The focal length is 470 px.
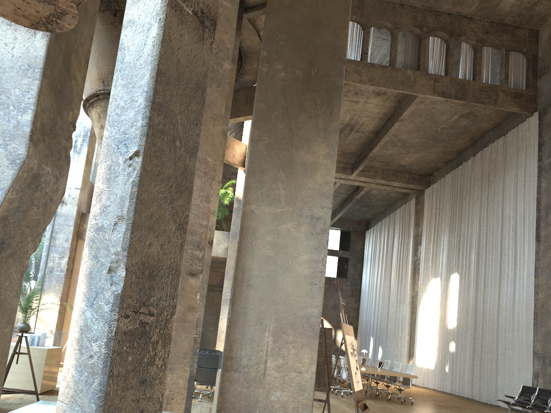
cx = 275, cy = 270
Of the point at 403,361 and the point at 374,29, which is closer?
the point at 374,29

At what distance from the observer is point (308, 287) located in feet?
18.5

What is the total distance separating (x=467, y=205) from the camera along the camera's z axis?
17299 millimetres

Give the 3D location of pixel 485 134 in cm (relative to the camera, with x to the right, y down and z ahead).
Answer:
(754, -487, 1697)

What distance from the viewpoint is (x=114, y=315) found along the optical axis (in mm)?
1863

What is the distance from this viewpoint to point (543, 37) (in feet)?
46.9

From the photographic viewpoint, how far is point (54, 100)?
227 inches

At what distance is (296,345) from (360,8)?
12234 mm

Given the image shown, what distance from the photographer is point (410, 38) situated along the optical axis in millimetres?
14377

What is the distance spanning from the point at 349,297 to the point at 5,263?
25576 mm

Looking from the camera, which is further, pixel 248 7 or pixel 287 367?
pixel 248 7

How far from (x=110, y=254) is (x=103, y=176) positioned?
1.28ft

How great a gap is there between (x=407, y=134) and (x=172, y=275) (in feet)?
56.6

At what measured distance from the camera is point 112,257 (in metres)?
1.93

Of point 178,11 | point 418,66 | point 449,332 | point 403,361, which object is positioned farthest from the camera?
point 403,361

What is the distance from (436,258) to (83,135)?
45.6 ft

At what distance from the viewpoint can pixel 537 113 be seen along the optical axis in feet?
45.3

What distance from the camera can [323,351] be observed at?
25.0 ft

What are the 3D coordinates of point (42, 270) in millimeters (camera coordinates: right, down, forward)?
(-19161, -15, 38843)

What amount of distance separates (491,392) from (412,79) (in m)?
9.65

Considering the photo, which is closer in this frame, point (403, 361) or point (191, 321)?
point (191, 321)

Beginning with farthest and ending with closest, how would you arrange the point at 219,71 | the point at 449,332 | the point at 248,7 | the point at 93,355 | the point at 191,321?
the point at 449,332, the point at 248,7, the point at 219,71, the point at 191,321, the point at 93,355

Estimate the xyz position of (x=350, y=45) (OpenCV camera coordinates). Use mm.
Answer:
(2237, -6691, 14090)
